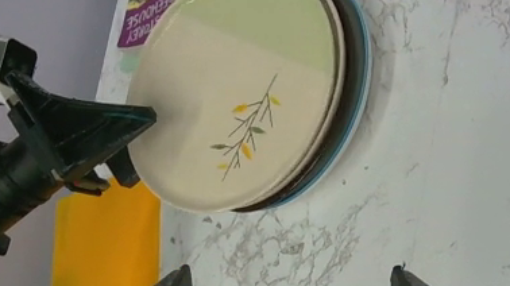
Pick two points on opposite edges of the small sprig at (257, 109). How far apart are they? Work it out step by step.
Actual size: about 8.7 cm
Edges: (221, 169), (277, 77)
Size in pixels = sqrt((277 - 221)^2 + (169 - 77)^2) = 108 px
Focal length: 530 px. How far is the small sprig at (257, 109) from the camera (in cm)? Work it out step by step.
Depth = focal length * actual size / size in pixels = 530 * 8.7 / 108 = 42.7 cm
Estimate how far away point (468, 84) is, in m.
0.346
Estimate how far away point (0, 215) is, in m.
0.431
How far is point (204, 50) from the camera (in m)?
0.473
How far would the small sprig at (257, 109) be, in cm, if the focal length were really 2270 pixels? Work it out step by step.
Depth = focal length * actual size / size in pixels = 2270 * 8.7 / 108 = 182.9 cm
